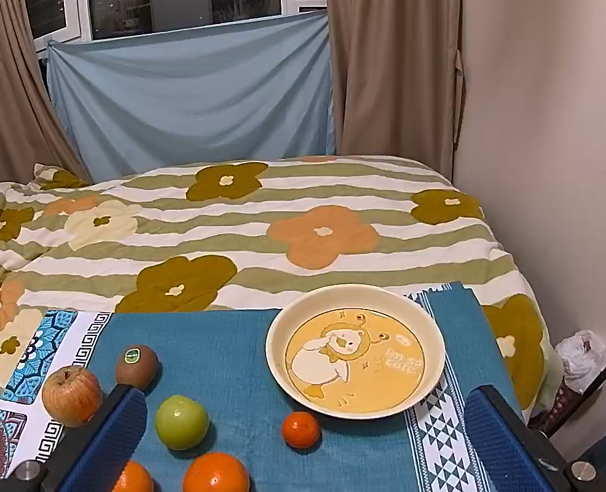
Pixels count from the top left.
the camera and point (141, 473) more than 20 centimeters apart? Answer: Yes
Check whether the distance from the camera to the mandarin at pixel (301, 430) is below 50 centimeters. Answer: Yes
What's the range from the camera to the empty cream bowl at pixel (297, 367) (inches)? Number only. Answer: 16.3
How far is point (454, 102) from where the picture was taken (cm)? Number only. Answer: 137.3
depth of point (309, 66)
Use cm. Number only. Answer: 151.6
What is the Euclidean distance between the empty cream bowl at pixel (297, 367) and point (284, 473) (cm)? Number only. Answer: 12.9
